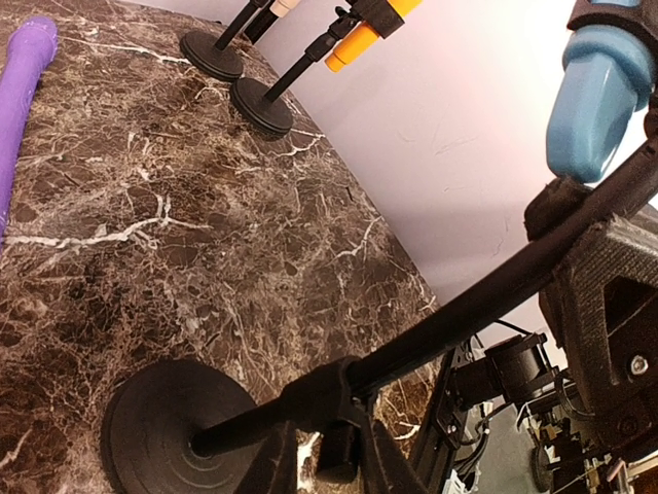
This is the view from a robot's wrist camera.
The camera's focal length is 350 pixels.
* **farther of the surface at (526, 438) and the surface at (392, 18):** surface at (526, 438)
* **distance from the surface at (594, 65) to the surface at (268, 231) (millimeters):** 322
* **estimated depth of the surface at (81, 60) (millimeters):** 271
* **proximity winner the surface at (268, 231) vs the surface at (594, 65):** surface at (594, 65)
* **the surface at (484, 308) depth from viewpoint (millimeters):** 85
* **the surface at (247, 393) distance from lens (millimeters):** 234
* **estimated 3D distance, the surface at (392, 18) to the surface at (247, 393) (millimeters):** 448
